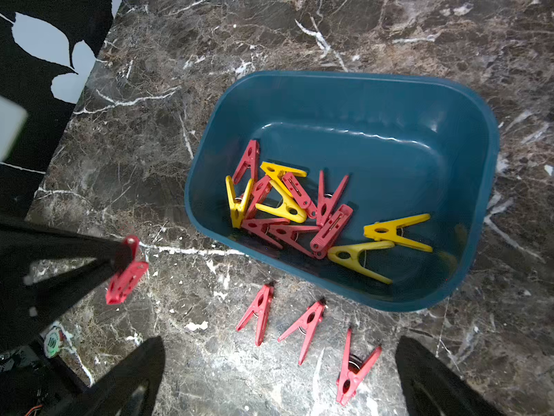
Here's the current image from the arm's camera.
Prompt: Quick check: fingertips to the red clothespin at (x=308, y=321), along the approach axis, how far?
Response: 9.5 cm.

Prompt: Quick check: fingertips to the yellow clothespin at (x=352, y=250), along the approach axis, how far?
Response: 11.7 cm.

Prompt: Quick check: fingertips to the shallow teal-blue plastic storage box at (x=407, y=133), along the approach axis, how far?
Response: 17.4 cm.

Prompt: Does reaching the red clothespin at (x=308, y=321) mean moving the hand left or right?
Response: Right.

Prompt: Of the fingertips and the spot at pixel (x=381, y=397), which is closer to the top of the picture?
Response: The fingertips.

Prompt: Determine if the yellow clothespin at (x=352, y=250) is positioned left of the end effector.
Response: No.

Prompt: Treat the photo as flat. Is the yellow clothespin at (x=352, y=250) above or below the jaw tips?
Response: Above.

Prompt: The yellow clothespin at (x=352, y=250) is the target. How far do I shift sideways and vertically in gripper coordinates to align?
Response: Right 6.7 cm, down 3.7 cm.

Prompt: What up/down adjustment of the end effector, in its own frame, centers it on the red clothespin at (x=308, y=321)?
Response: Down 9.8 cm.

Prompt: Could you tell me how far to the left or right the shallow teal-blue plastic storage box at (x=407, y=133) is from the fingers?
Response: Right 12.4 cm.

